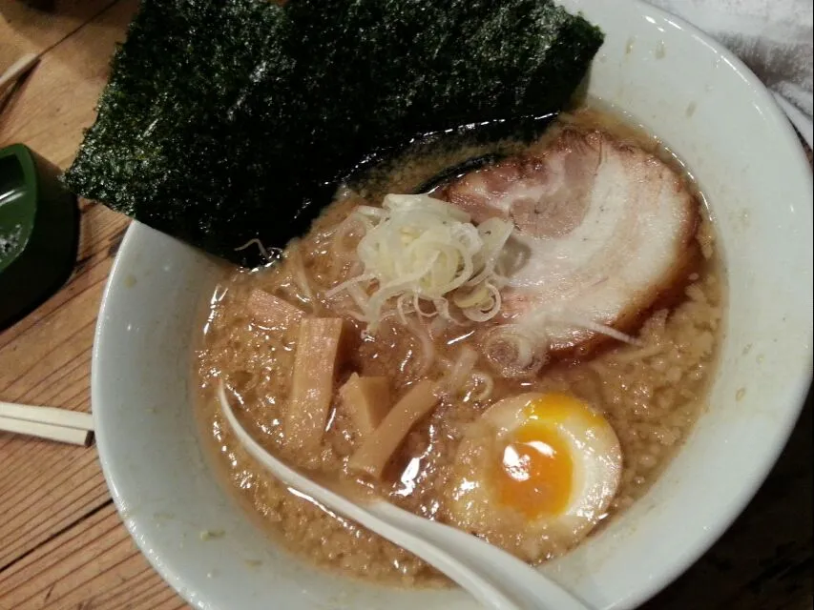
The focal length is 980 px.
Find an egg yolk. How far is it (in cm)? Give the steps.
Pixel: (539, 458)
Endpoints: (523, 514), (557, 395)
Size in pixels = sqrt((557 - 523)**2 + (514 - 395)**2) = 124 px
True size ~ 3.5 cm
Distance = focal length * true size / size in pixels = 980 * 3.5 / 124 = 27.7 cm
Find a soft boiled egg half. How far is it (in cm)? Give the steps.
Pixel: (534, 475)
Endpoints: (456, 524), (609, 425)
Size in pixels = sqrt((609 - 456)**2 + (524 - 425)**2) = 182 px
True size ~ 5.2 cm
Distance = focal length * true size / size in pixels = 980 * 5.2 / 182 = 28.0 cm
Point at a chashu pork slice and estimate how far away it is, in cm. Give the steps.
Pixel: (584, 233)
Endpoints: (447, 186), (687, 270)
Size in pixels = sqrt((687 - 447)**2 + (270 - 186)**2) = 254 px
True size ~ 7.9 cm
Distance = focal length * true size / size in pixels = 980 * 7.9 / 254 = 30.5 cm
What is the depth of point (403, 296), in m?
0.299
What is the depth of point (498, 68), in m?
0.309
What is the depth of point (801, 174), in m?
0.241
